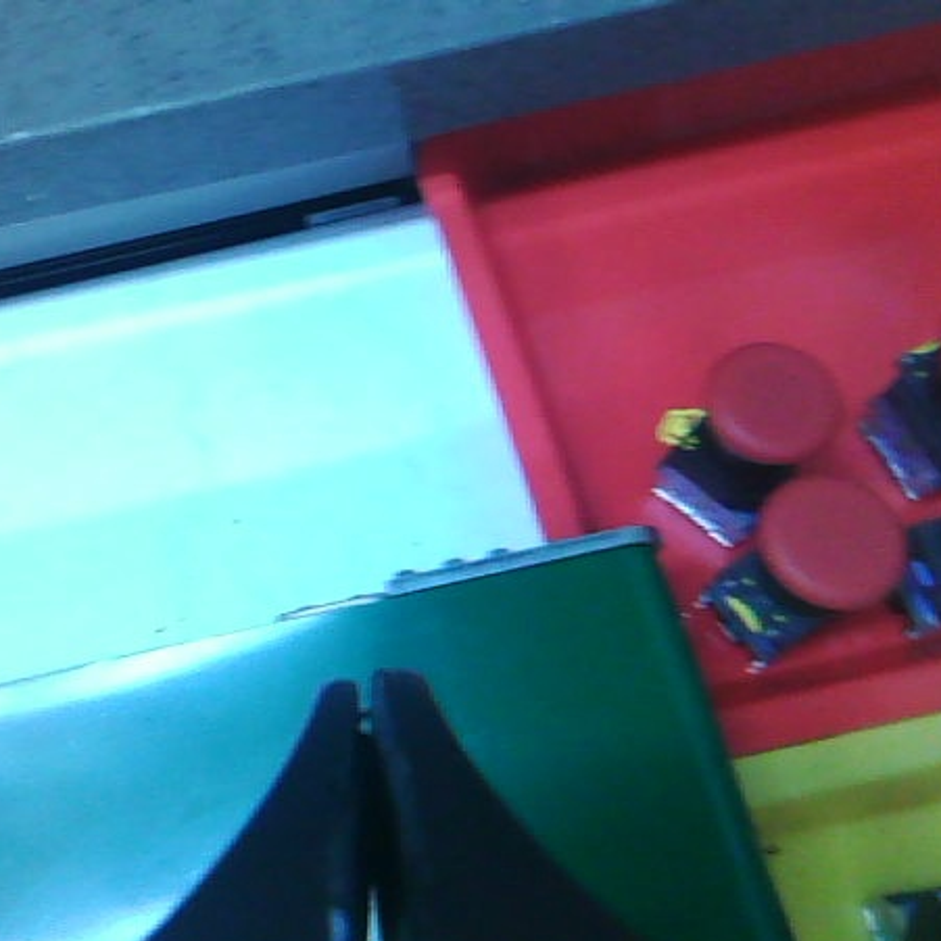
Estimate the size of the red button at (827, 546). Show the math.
True span ≈ 3.6 cm
Edge pixels: (786, 588), (878, 496)
Span in pixels = sqrt((878 - 786)^2 + (588 - 496)^2) = 130 px
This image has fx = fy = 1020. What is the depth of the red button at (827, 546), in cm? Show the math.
Depth = focal length * true span / span in pixels = 1020 * 3.6 / 130 = 28.2 cm
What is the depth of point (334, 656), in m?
0.28
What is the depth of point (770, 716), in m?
0.31
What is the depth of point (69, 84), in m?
0.33
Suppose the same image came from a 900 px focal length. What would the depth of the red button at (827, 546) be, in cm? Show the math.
Depth = focal length * true span / span in pixels = 900 * 3.6 / 130 = 24.9 cm
